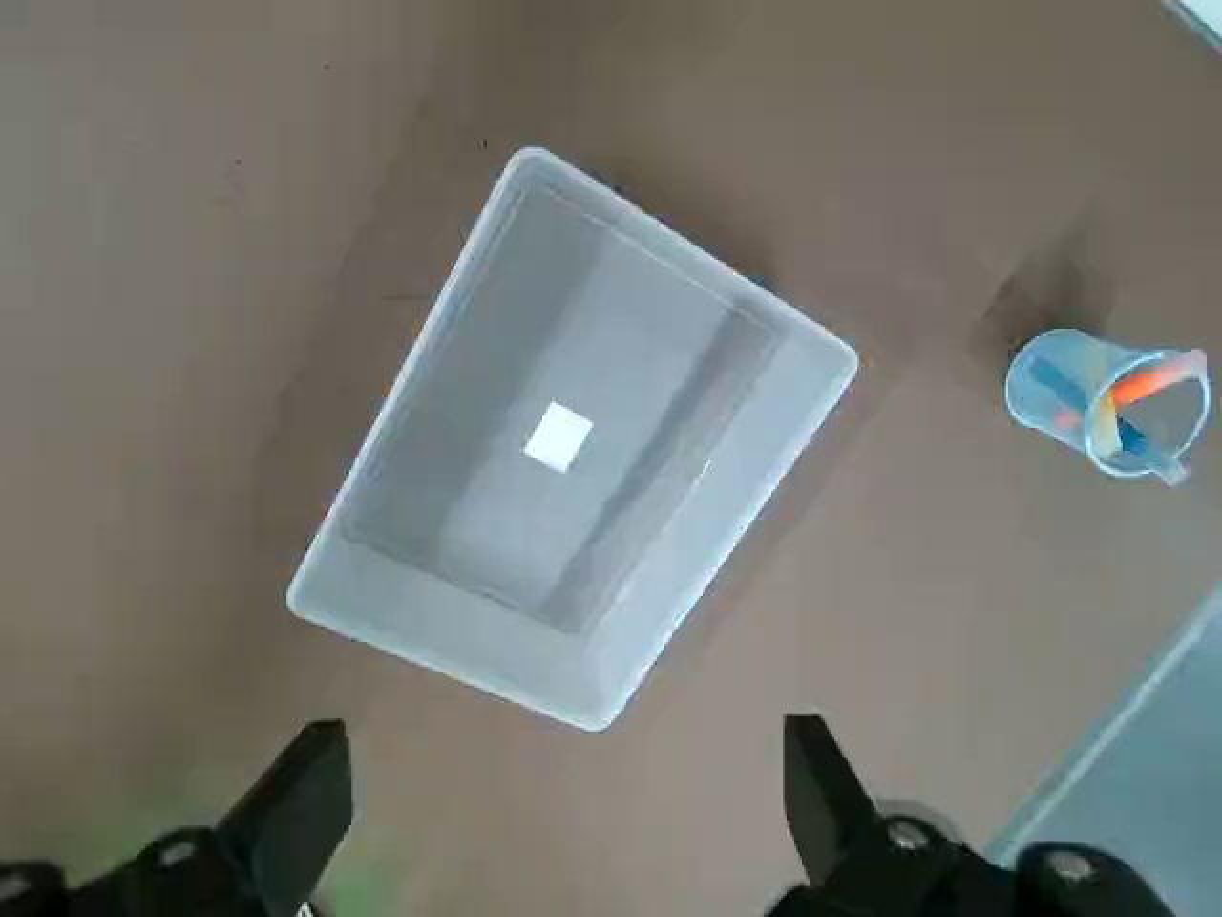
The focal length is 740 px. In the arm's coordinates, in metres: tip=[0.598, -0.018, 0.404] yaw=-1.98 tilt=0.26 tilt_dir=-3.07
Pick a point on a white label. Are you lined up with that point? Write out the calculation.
White label: pixel (558, 434)
Spot straight below the gripper: (533, 348)
Error right in the picture ≈ 0.016 m
Error up in the picture ≈ -0.066 m
Picture right, in the arm's axes = (cos(yaw), sin(yaw)) = (cos(-1.98), sin(-1.98)) = (-0.398, -0.917)
Picture up, in the arm's axes = (-sin(yaw), cos(yaw)) = (0.917, -0.398)
Move = error right × picture right + error up × picture up = 0.016 × (-0.398, -0.917) + (-0.066) × (0.917, -0.398) = (-0.067, 0.012) m
Goal = tip + move = (0.598, -0.018) + (-0.067, 0.012) = (0.531, -0.006) m
Distance to move = √((-0.067)² + 0.012²) = 0.068 m
Lined up (within 0.02 m)? 0.068 ≥ 0.02, so no
